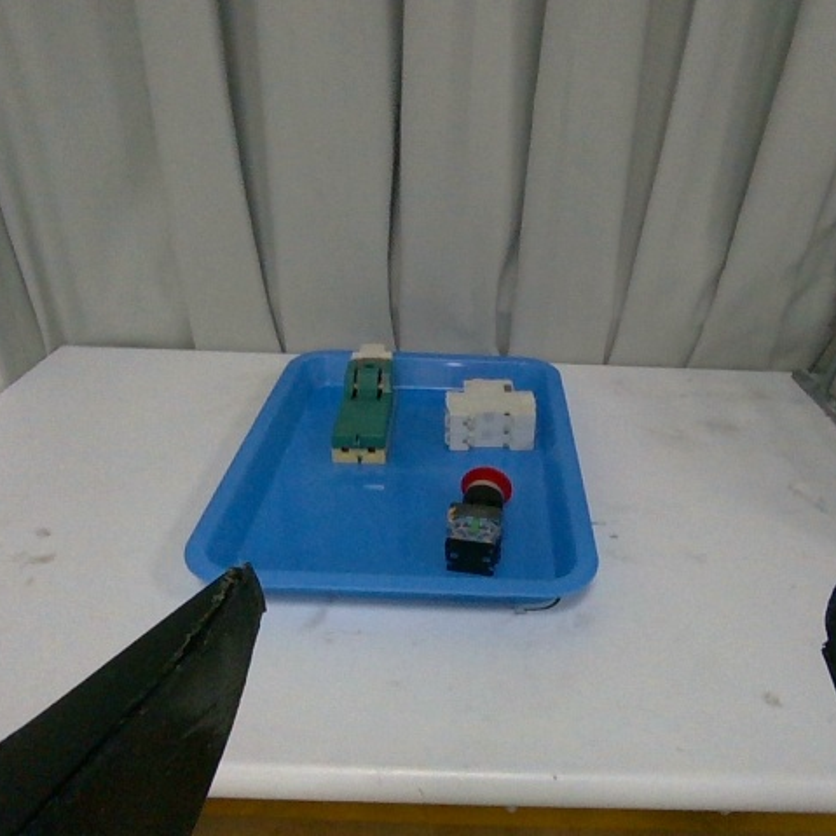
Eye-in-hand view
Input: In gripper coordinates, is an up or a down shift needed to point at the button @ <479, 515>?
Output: down
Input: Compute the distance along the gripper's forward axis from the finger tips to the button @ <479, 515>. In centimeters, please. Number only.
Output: 30.6
